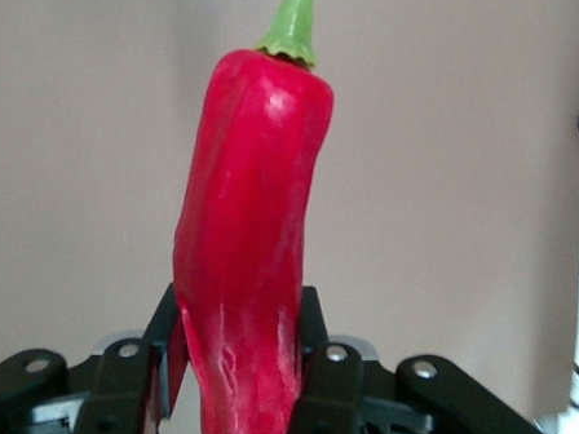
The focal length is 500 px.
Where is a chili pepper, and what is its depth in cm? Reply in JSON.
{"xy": [265, 113], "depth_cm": 11.0}
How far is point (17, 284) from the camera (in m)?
0.356
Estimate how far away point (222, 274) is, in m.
0.117
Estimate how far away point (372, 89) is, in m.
0.381
